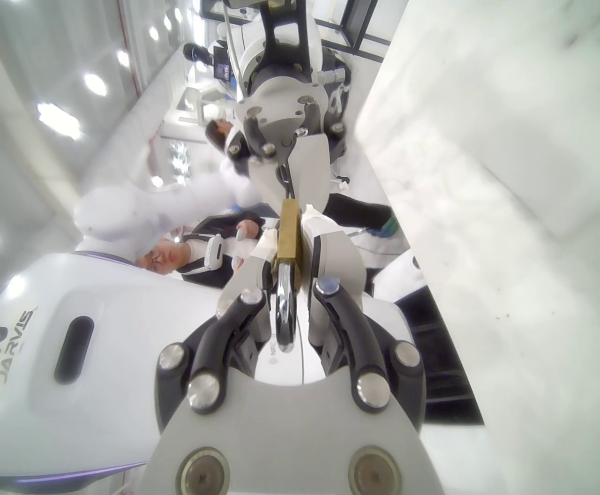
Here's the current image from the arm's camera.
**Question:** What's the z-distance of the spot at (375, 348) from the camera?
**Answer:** 67 millimetres.

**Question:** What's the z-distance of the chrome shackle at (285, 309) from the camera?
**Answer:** 88 millimetres.

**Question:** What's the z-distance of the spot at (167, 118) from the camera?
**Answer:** 4106 millimetres.

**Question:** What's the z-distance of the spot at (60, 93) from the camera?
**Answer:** 2815 millimetres.

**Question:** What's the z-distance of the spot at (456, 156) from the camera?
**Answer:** 253 millimetres.

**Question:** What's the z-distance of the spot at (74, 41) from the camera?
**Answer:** 2728 millimetres.

